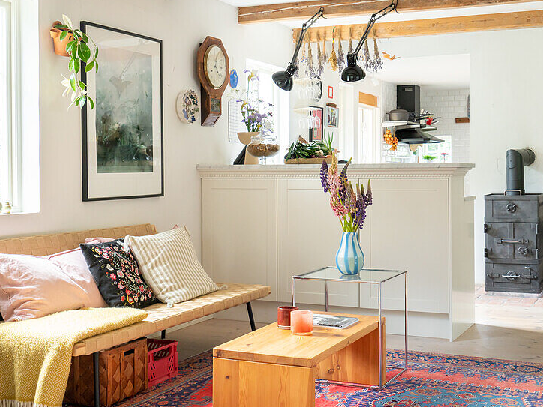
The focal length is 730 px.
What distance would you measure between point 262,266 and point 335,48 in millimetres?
2868

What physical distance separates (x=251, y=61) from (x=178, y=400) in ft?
12.5

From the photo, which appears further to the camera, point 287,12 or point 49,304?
point 287,12

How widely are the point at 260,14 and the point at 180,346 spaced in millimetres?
2971

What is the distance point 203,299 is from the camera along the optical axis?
172 inches

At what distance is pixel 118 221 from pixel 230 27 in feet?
7.29

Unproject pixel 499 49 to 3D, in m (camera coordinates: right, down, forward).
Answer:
(2.32, -1.56, 7.41)

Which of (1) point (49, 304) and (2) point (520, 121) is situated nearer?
(1) point (49, 304)

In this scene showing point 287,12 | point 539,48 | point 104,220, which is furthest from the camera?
point 539,48

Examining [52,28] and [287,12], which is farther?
[287,12]

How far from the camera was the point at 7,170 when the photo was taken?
13.6 feet

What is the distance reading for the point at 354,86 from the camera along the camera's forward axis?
8.92m

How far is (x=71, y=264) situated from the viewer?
3.96m

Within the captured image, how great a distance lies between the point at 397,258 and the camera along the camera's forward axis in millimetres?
5035

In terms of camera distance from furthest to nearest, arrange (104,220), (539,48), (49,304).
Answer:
(539,48), (104,220), (49,304)

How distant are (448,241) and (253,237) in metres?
1.51

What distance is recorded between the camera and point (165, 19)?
5.33 metres

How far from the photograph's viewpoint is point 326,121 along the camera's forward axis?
7.92 metres

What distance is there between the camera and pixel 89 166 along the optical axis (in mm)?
4561

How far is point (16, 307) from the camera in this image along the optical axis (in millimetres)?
3542

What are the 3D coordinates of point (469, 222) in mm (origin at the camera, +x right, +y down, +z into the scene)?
(1448, 143, 5302)

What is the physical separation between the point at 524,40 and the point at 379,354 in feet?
15.5

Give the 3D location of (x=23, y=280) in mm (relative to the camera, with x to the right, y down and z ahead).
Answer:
(-1229, 383, 3593)
